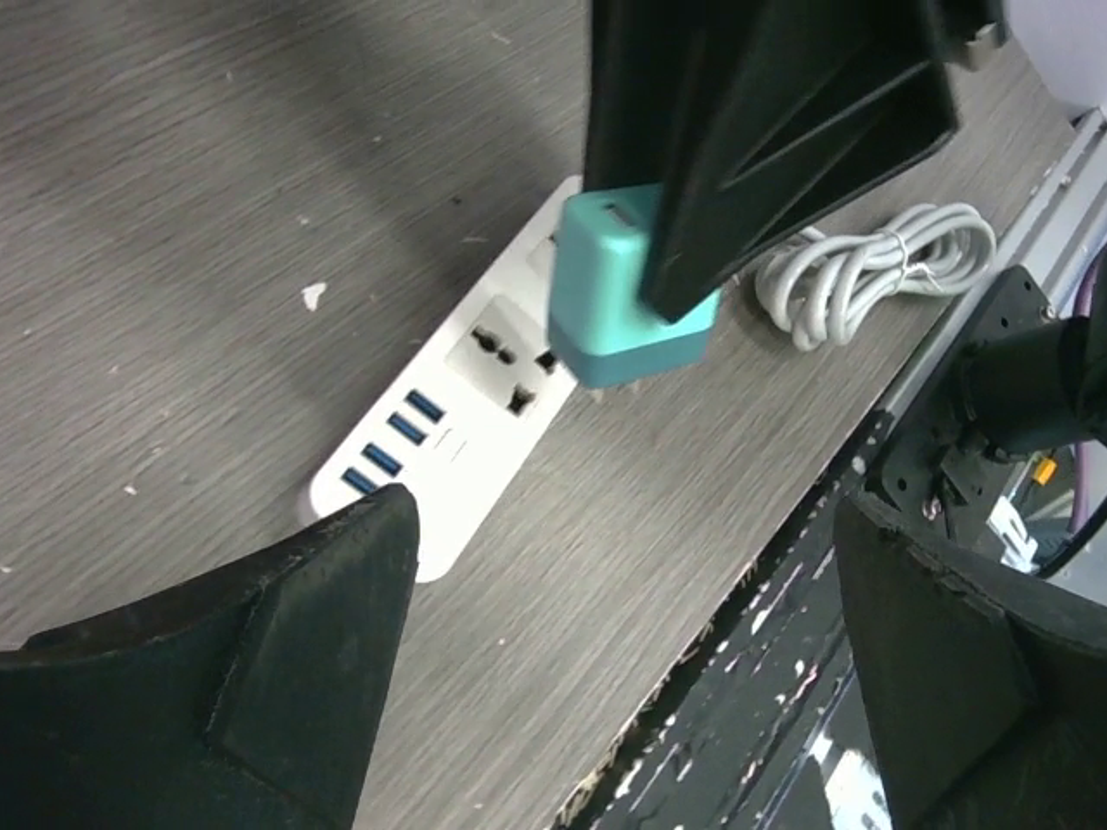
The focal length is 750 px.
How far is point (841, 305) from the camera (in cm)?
31.7
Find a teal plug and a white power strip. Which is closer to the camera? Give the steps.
Teal plug: at (613, 338), depth ≈ 18.7 cm
White power strip: at (445, 436), depth ≈ 23.7 cm
Comparison: 18.7 < 23.7
Closer to the camera: teal plug
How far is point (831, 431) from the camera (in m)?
0.360
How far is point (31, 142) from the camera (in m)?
0.225
